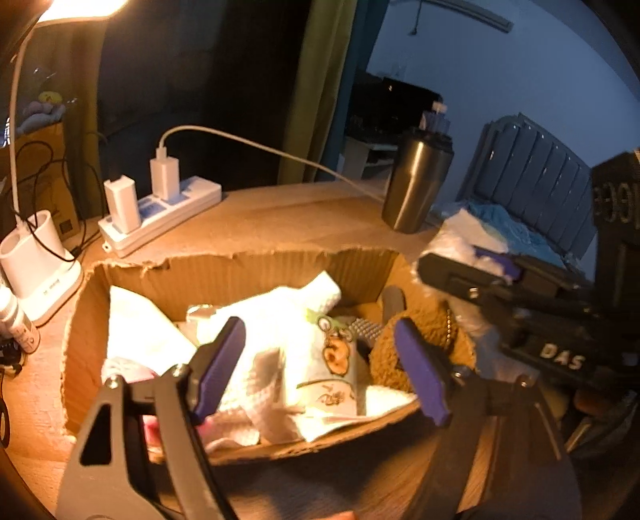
Is the cartoon-printed tissue pack at pixel (328, 372) in excess of 18 centimetres from the lens? Write 1 for yes and 0 for no.
Answer: 0
Checking: how far is the spot at (112, 242) from my camera right now? Spell it out.
Answer: twenty-one centimetres
Give me the range from the camera to the spot at (145, 249). Spell it out.
Answer: twenty-four centimetres
Please compare the brown plush at pixel (384, 360) and the torn cardboard box at pixel (256, 268) and say which is nearer to the camera.
Answer: the brown plush
So how much further back is the white power strip at pixel (160, 216) than the spot at (461, 243), then? Spell it out.
Answer: twelve centimetres
At what distance from the camera does the spot at (490, 294) appear? Spell it out.
Answer: nine centimetres
